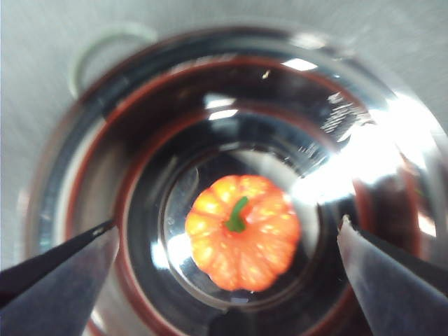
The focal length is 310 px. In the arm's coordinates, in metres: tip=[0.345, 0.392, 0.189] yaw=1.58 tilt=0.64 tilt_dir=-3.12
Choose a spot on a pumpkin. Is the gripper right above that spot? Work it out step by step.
Pumpkin: pixel (242, 232)
Spot straight below the gripper: (228, 236)
Offset right in the image: about 0.008 m
Offset up in the image: about 0.003 m
Image right, in the arm's axes = (cos(yaw), sin(yaw)) = (cos(1.58), sin(1.58)) = (-0.009, 1.000)
Image up, in the arm's axes = (-sin(yaw), cos(yaw)) = (-1.000, -0.009)
Move = offset right * image right + offset up * image up = 0.008 * (-0.009, 1.000) + 0.003 * (-1.000, -0.009) = (-0.003, 0.008) m
Target = tip + move = (0.345, 0.392) + (-0.003, 0.008) = (0.342, 0.400) m
Distance to move = sqrt((-0.003)^2 + 0.008^2) = 0.009 m
Lined up (within 0.02 m)? 0.009 < 0.02, so yes
